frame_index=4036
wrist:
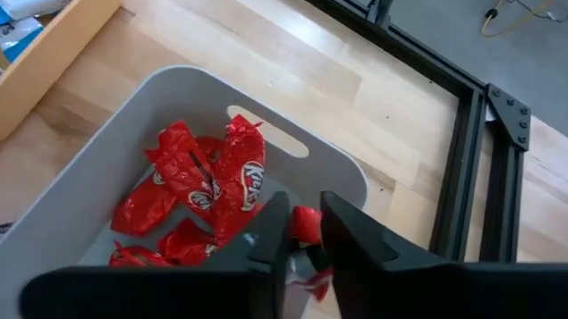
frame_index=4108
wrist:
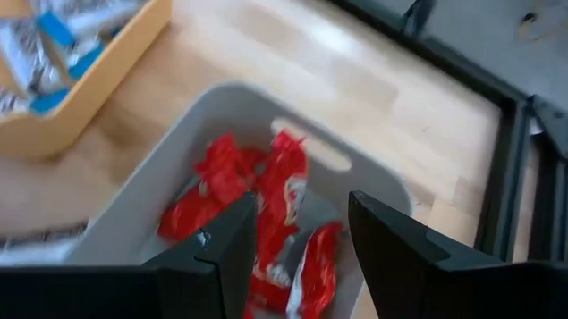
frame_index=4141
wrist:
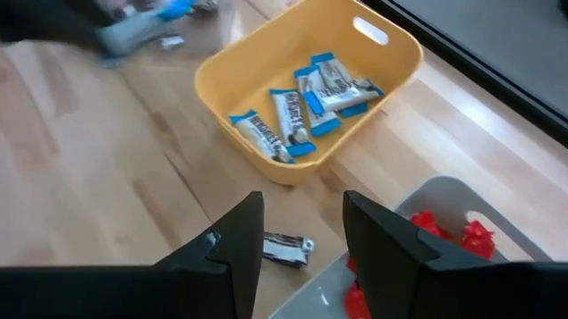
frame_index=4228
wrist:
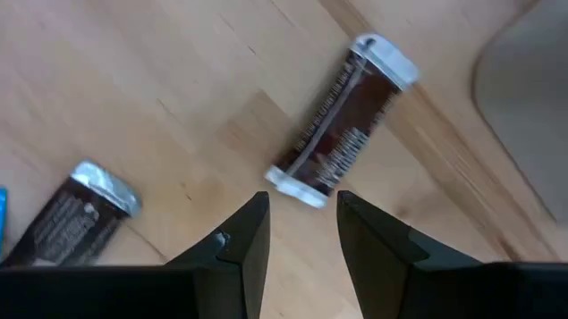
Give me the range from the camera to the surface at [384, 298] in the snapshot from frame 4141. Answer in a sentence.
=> The range from the camera to the surface at [384, 298] in the snapshot from frame 4141 is 8.0cm.
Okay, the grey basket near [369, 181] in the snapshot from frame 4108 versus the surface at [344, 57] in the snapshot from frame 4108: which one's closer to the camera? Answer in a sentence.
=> The nearer to the camera, of the grey basket near [369, 181] in the snapshot from frame 4108 and the surface at [344, 57] in the snapshot from frame 4108, is the grey basket near [369, 181] in the snapshot from frame 4108.
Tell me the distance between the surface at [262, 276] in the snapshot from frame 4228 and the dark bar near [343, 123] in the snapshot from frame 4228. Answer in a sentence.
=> The distance from the surface at [262, 276] in the snapshot from frame 4228 to the dark bar near [343, 123] in the snapshot from frame 4228 is 7.2cm.
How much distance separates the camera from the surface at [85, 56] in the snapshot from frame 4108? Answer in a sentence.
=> Relative to the camera, the surface at [85, 56] in the snapshot from frame 4108 sits at a depth of 21.9cm.
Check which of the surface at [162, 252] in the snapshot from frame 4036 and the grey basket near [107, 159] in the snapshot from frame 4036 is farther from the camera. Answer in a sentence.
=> Depth comparison of the surface at [162, 252] in the snapshot from frame 4036 and the grey basket near [107, 159] in the snapshot from frame 4036: the farther is the surface at [162, 252] in the snapshot from frame 4036.
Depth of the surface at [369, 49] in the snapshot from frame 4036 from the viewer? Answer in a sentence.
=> The surface at [369, 49] in the snapshot from frame 4036 sits 31.9cm from the camera.
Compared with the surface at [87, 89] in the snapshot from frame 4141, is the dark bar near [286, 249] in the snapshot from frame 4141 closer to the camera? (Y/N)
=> Y.
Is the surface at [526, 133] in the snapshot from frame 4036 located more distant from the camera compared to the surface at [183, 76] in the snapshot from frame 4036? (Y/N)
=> Y.
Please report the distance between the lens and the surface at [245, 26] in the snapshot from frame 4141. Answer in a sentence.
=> Seen from the camera, the surface at [245, 26] in the snapshot from frame 4141 lies at a depth of 41.1cm.
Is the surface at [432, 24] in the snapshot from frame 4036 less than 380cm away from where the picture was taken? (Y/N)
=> Y.
